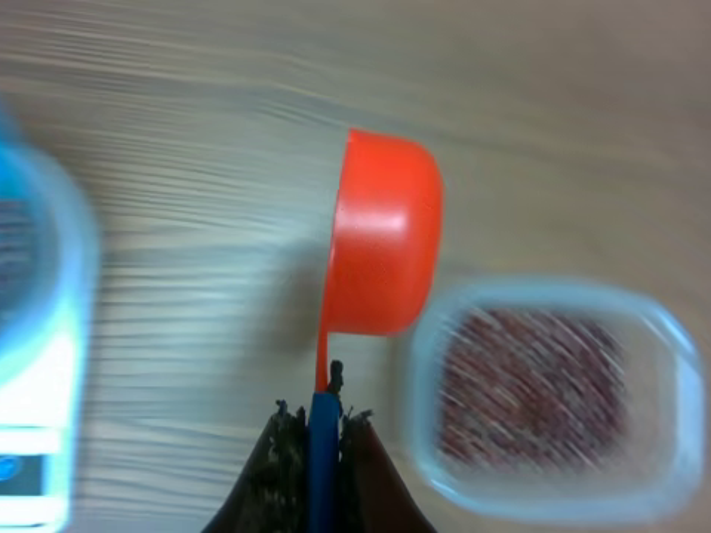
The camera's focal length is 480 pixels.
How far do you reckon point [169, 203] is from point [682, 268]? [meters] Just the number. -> 0.363
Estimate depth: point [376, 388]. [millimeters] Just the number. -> 309
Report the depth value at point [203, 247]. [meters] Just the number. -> 0.298
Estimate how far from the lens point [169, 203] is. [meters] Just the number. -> 0.296
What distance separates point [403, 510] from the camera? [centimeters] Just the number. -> 6.0
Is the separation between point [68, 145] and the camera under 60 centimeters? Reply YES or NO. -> YES.
